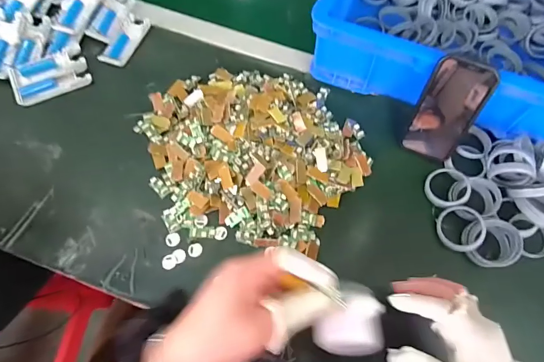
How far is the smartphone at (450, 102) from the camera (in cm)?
46.4
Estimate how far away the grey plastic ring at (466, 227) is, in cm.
45.5
